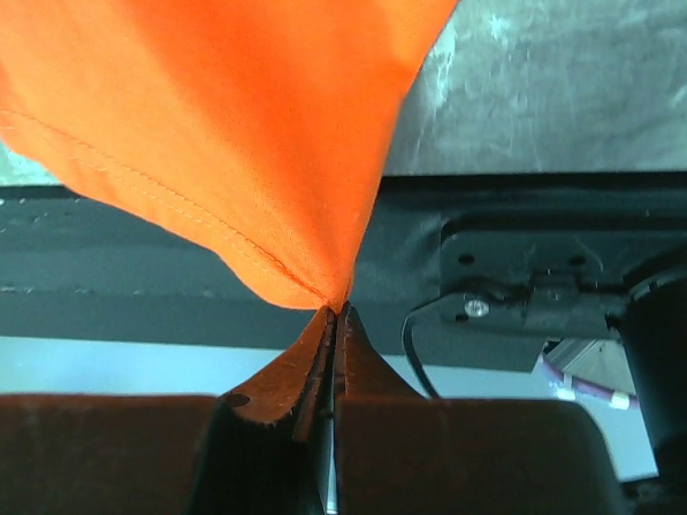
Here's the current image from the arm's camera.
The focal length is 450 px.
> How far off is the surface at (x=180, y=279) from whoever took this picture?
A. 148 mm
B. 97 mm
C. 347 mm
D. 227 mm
D
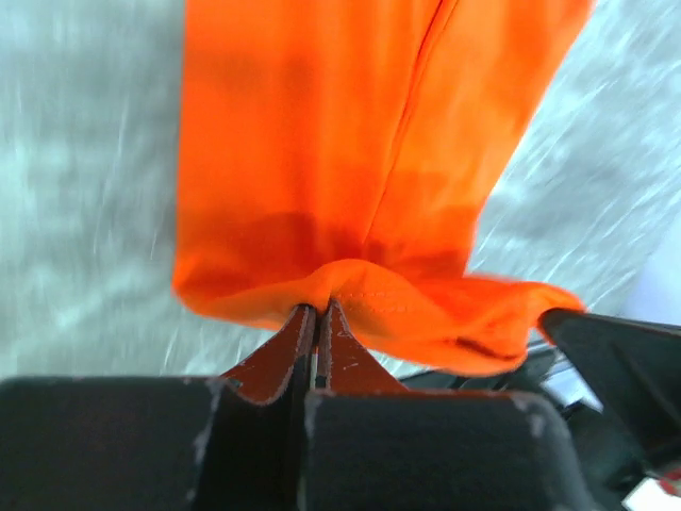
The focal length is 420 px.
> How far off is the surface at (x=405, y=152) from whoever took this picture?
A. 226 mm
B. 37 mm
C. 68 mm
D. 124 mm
A
